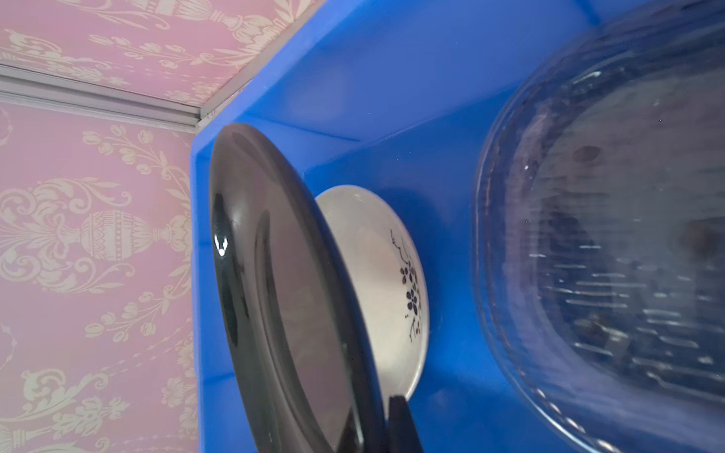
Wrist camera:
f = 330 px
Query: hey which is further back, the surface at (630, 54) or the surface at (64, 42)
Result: The surface at (64, 42) is more distant.
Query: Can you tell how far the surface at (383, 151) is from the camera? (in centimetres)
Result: Roughly 22.8 centimeters.
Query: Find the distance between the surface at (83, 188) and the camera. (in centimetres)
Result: It's roughly 55.8 centimeters from the lens.
